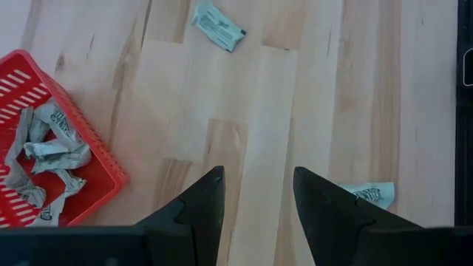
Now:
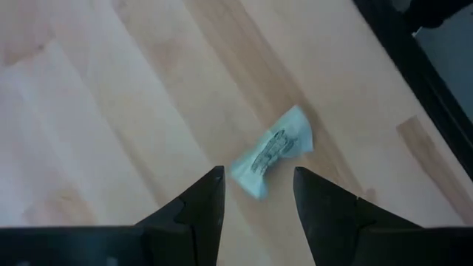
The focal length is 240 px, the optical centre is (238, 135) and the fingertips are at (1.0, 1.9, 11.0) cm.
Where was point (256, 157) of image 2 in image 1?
[354, 191]
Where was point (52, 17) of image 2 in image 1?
[304, 35]
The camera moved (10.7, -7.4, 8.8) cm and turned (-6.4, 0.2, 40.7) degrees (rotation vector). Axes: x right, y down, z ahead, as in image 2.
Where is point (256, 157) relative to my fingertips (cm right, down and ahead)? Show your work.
In image 1: (354, 191)
Lens distortion: small
Without the rotation = (354, 191) rotated by (6.4, -0.2, -40.7) degrees = (352, 77)
Shift in x = 352 - 256 = 96 px
Pixels from centre = 352 - 238 = 114 px
Depth = (focal length * move right - pixels from centre * move ahead) / shift = (240 * 10.7 - 114 * 8.8) / 96 = (2568 - 1003.2) / 96 = 1564.8 / 96 = 16.3 cm
Right of the camera = (x - centre x) * depth / focal length = (256 - 238) * 16.3 / 240 = 1.2 cm
Down from the camera = (y - centre y) * depth / focal length = (157 - 135) * 16.3 / 240 = 1.5 cm
Offset = (right, down, depth) - fingertips = (1.2, 1.5, 16.3) - (1.0, 1.9, 11.0) = (0.2, -0.4, 5.3) cm
Would closing now pinch that exact spot? no
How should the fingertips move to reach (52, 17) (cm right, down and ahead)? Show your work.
In image 1: (304, 35)
Lens distortion: small
Without the rotation = (304, 35) rotated by (6.4, -0.2, -40.7) degrees = (212, -16)
Shift in x = 212 - 52 = 160 px
Pixels from centre = 212 - 238 = -26 px
Depth = (focal length * move right - pixels from centre * move ahead) / shift = (240 * 10.7 - (-26) * 8.8) / 160 = (2568 - (-228.8)) / 160 = 2796.8 / 160 = 17.5 cm
Right of the camera ~ -13.8 cm
Down from the camera ~ -8.7 cm
Offset = (right, down, depth) - fingertips = (-13.8, -8.7, 17.5) - (1.0, 1.9, 11.0) = (-14.8, -10.6, 6.5) cm
Would closing now pinch that exact spot? no
